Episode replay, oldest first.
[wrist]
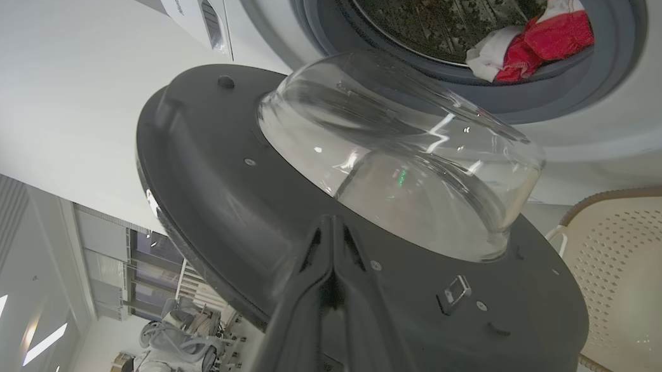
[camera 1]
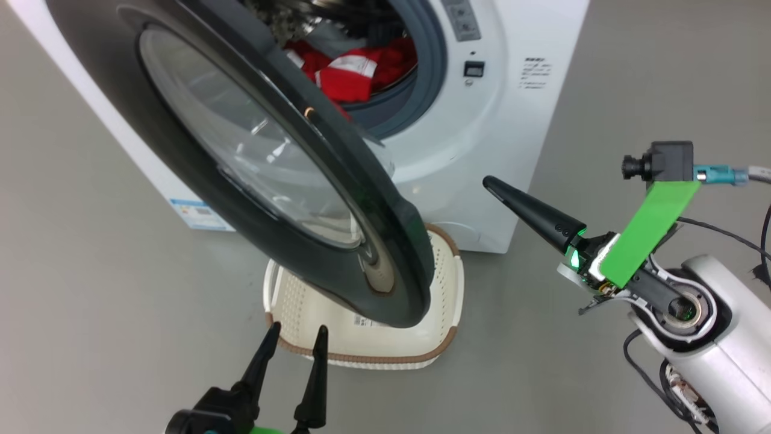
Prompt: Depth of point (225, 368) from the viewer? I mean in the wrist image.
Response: 3.07 metres or so.

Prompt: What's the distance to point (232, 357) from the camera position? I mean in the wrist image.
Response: 3.16 metres or so.

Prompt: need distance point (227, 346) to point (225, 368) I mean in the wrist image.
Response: Straight line: 0.21 metres.

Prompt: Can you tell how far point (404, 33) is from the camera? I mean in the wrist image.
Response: Point (404, 33) sits about 0.44 metres away.

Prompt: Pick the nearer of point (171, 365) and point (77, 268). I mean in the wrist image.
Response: That's point (171, 365).

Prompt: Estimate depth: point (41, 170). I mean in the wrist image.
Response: Close to 1.96 metres.

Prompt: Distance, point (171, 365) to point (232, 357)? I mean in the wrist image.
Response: approx 0.66 metres

